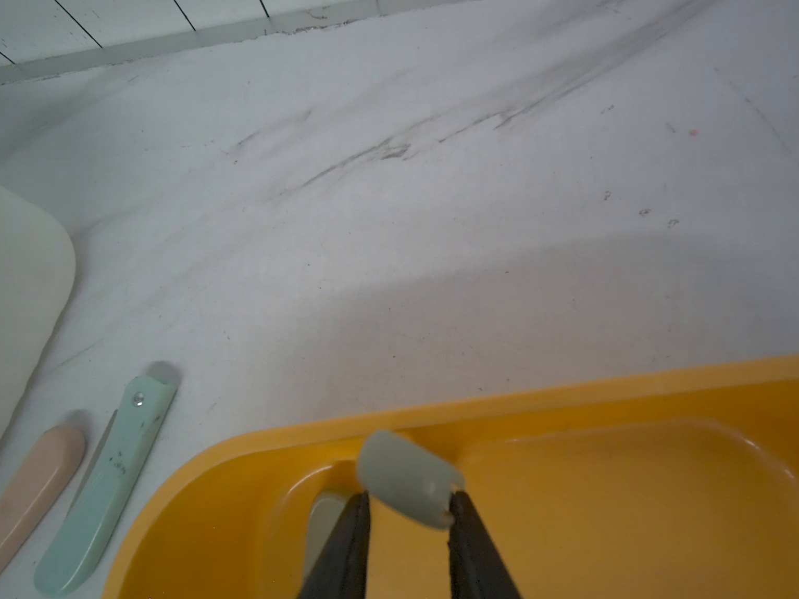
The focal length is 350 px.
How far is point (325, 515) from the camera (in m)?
0.141
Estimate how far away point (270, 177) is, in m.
0.199
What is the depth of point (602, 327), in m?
0.156
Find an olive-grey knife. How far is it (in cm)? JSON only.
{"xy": [398, 465], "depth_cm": 8.4}
